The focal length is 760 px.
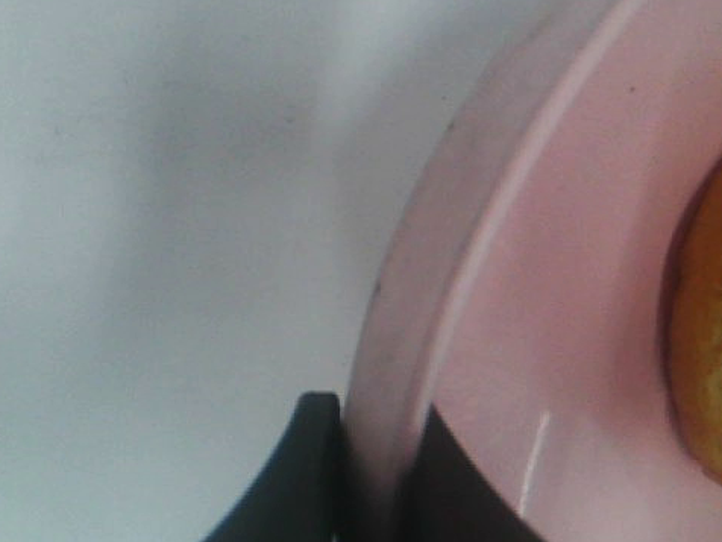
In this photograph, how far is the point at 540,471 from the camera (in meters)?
0.141

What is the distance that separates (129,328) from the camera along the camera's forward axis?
7.16 inches

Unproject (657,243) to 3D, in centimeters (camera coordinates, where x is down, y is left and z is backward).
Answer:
(-0.5, -5.8, -14.9)

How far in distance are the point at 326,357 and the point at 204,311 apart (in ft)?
0.124

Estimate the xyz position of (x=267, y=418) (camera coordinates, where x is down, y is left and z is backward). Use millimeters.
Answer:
(39, 25, -202)

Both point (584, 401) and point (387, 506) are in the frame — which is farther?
point (584, 401)

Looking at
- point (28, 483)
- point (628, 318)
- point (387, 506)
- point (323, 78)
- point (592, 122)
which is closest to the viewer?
point (387, 506)

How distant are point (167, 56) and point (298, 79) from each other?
0.111 feet

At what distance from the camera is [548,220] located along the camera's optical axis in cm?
12.9

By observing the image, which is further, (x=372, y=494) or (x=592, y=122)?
(x=592, y=122)

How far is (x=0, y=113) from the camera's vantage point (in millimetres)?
162

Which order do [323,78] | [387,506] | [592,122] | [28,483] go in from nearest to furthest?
[387,506], [592,122], [28,483], [323,78]

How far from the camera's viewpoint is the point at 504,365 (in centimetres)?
12.9

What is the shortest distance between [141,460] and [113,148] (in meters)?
0.076

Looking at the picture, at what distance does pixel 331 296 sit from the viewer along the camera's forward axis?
20.7 cm

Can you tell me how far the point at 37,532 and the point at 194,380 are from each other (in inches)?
1.90

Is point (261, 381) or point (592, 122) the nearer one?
point (592, 122)

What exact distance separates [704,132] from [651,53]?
0.97 inches

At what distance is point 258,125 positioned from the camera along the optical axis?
0.190 m

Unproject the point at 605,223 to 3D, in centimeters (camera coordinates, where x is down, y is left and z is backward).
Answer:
(-0.9, -4.4, -13.8)

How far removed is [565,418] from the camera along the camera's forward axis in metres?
0.143

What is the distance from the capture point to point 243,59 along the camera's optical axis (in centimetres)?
18.7
